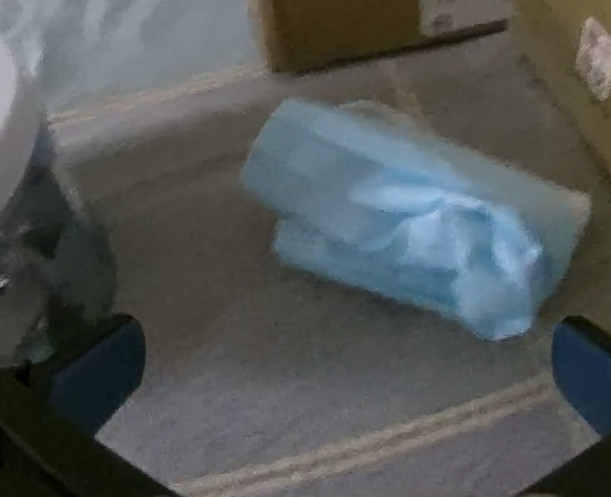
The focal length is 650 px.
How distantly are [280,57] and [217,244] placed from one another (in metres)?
0.08

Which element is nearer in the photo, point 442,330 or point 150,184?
point 442,330

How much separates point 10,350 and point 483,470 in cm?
11.8

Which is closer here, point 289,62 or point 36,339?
point 36,339

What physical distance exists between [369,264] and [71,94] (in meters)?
0.16

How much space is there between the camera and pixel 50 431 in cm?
7.8

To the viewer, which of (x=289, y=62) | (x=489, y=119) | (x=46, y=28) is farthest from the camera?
(x=46, y=28)

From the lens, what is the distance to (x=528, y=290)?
145 mm

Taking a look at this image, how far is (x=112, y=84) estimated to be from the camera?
0.25 metres

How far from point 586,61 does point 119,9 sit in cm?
21.7

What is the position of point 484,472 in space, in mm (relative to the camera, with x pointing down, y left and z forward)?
(53, -40, 141)

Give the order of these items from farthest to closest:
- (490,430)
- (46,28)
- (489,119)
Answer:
(46,28) > (489,119) > (490,430)

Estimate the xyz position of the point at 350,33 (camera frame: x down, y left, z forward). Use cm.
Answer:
(-7.7, -1.6, 22.8)

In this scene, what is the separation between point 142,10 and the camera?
28.7 cm

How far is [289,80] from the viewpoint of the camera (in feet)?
0.78

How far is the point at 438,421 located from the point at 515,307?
33 mm

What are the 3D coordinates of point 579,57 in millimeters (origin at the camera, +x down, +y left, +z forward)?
(-57, -84, 181)

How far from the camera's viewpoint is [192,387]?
6.54 inches

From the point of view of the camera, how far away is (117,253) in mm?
197

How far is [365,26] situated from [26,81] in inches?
5.00

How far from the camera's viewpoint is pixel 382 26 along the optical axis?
0.23 meters

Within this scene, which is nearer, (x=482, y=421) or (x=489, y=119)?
(x=482, y=421)

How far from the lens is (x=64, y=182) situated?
16.2cm
